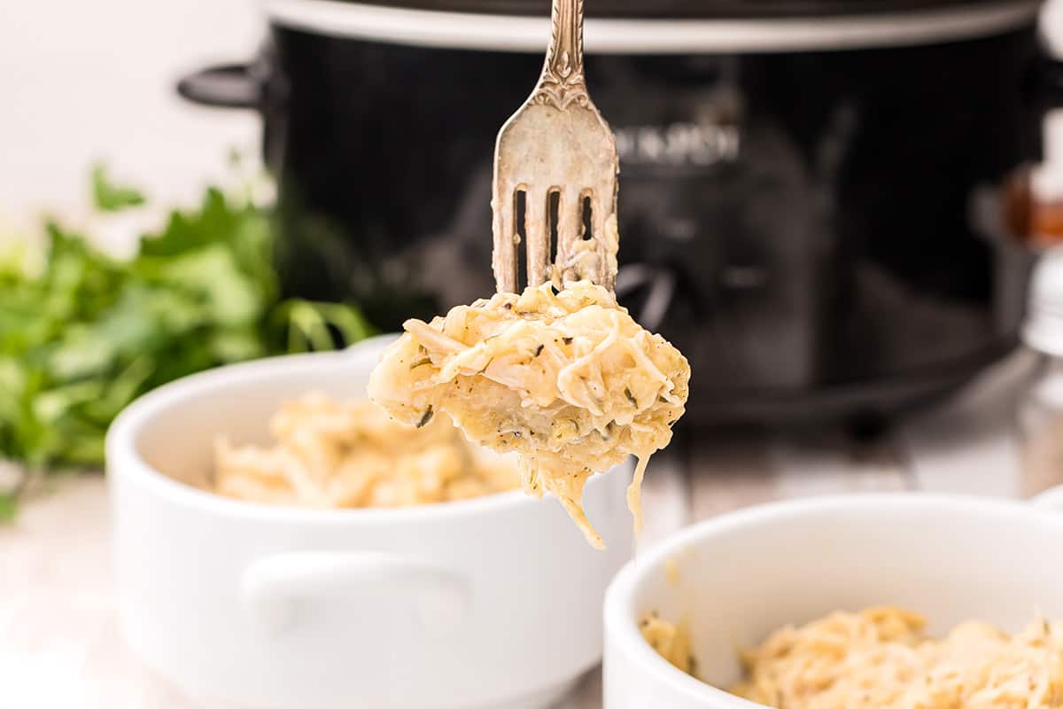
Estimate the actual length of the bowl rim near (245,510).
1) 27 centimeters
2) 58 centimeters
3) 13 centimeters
3) 13 centimeters
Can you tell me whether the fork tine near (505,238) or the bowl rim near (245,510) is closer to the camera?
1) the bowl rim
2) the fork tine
2) the fork tine
